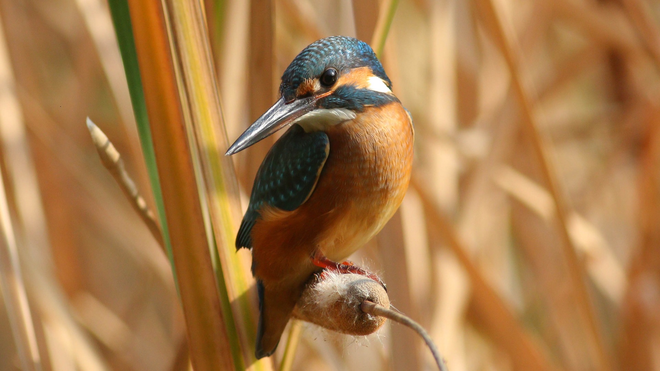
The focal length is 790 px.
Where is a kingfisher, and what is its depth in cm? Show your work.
Pixel: (321, 173)
Edges: (263, 356), (363, 42)
Span in the image = √((363 - 263)² + (356 - 42)²) = 330 px
True span ≈ 12.5 cm
Depth = focal length × true span / span in the image = 790 × 12.5 / 330 = 29.9 cm
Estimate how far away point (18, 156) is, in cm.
37.7
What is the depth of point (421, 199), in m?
0.369
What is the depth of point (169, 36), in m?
0.254
